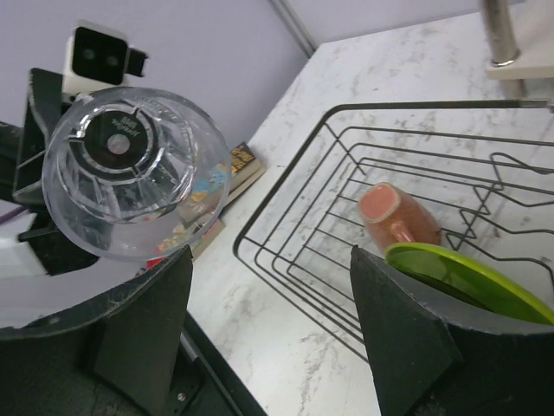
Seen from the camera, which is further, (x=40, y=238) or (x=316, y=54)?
(x=316, y=54)

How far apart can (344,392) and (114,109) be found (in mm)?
356

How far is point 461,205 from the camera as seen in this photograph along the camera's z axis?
0.400 m

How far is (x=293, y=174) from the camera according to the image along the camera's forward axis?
25.29 inches

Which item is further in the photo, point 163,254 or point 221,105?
point 221,105

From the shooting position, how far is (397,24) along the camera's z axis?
2.286 feet

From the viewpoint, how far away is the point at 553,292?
11.85 inches

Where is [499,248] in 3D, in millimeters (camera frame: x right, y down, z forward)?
(233, 41, 348)

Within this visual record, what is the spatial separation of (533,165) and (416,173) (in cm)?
13.1

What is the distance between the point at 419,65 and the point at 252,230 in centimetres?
41.6

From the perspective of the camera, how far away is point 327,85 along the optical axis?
746 millimetres

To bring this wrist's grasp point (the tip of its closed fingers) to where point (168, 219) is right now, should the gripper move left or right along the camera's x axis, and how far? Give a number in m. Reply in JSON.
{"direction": "left", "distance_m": 0.054}

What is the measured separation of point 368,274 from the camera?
0.121 metres

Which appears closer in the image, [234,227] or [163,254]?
[163,254]

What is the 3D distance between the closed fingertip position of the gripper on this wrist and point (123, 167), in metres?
0.090

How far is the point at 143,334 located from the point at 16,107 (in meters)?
0.713

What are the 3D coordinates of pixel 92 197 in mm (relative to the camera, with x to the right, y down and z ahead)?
(-93, -6, 171)

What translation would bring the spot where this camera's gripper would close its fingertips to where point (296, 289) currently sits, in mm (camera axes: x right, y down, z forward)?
(32, 95, 341)

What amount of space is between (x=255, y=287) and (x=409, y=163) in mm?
300

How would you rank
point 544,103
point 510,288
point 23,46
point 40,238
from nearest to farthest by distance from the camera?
1. point 510,288
2. point 544,103
3. point 40,238
4. point 23,46

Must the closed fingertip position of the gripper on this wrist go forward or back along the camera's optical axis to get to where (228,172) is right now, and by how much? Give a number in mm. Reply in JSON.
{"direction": "forward", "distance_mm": 37}

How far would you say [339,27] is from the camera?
0.801 metres

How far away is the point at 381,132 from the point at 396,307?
50.8 centimetres

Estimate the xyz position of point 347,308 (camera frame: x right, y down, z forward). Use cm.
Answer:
(9.0, 12.4, 42.2)

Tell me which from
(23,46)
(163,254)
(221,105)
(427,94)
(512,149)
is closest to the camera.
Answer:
(163,254)

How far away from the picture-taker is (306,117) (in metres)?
0.725

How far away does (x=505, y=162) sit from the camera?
1.296ft
